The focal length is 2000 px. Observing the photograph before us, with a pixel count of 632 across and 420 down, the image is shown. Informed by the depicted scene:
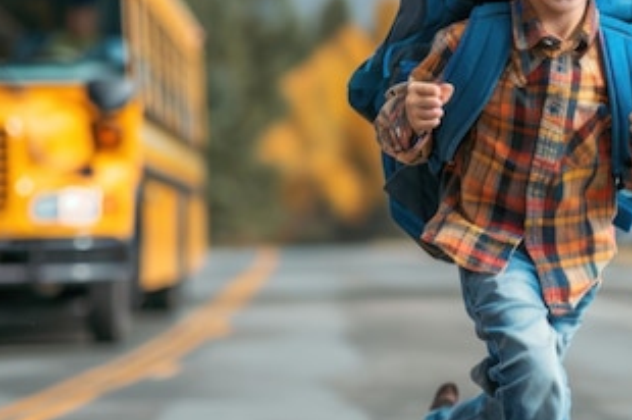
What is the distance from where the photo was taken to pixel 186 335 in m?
15.1

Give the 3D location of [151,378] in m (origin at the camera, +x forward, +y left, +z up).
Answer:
(11.31, 0.93, -0.95)

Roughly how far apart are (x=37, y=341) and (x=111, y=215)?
2.23 m

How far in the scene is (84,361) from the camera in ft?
41.7

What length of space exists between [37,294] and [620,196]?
33.1 ft

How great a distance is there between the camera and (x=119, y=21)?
45.0 feet

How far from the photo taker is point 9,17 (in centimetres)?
1363

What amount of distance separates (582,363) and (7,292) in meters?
4.24

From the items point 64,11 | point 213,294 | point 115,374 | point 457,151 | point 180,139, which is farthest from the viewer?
point 213,294

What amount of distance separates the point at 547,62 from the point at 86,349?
9602 millimetres

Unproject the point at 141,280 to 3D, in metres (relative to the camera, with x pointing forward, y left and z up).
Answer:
(14.32, 1.25, -0.50)

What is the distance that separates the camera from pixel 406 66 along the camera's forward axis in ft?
15.1

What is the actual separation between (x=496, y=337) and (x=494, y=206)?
0.30 meters

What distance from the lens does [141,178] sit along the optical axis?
13846mm

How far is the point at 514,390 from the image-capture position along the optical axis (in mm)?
4536

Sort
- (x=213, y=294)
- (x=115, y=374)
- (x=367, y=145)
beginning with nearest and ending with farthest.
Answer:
(x=115, y=374)
(x=213, y=294)
(x=367, y=145)

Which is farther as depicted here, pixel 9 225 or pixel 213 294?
pixel 213 294

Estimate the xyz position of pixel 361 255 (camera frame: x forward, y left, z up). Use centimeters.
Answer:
(4122, -95, -95)

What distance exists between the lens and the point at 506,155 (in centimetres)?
455

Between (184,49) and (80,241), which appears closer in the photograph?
(80,241)

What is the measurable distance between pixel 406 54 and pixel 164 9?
12.0 m

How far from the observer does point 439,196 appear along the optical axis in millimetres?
4769
